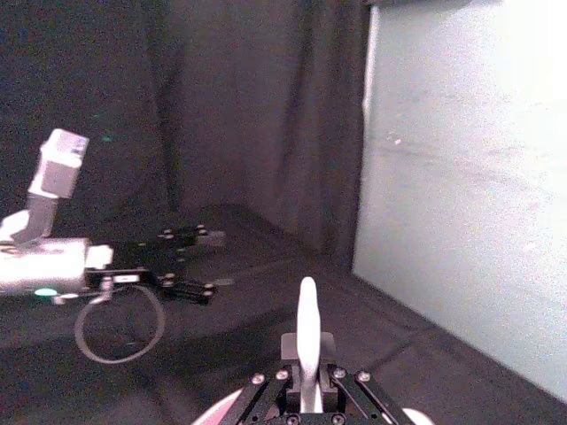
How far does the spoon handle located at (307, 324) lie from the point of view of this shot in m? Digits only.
0.142
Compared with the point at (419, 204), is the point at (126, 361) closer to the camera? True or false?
True
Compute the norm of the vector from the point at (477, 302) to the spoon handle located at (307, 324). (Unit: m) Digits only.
0.718
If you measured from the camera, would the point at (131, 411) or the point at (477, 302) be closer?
point at (131, 411)
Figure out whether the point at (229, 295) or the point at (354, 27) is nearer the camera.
point at (229, 295)
